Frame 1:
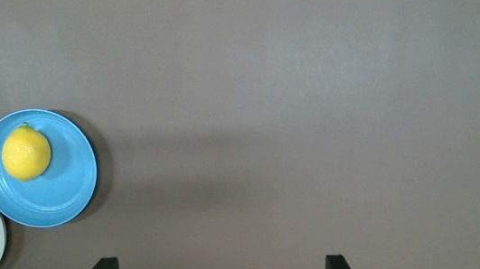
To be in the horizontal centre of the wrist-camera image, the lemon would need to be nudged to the right.
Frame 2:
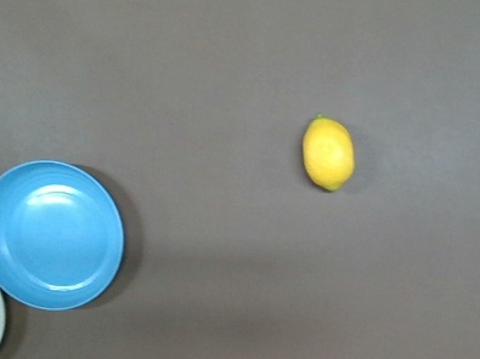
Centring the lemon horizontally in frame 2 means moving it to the left.
